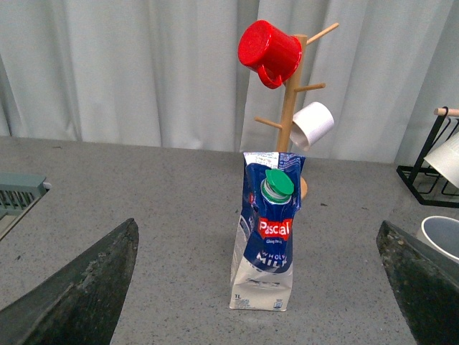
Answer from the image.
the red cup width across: 9.5 cm
